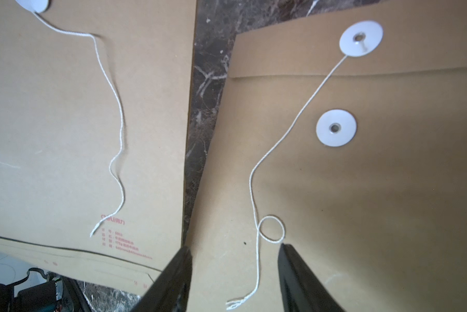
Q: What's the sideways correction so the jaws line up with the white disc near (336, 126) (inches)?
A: Right 2.8 inches.
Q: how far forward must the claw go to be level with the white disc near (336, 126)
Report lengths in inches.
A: 2.3 inches.
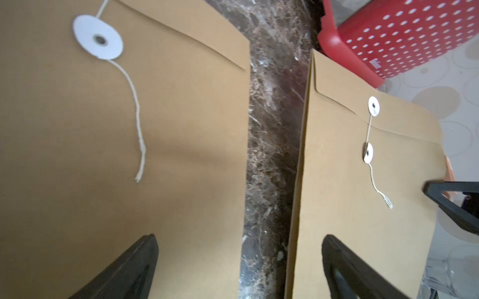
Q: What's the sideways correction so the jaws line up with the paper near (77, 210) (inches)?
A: Left 3.3 inches.
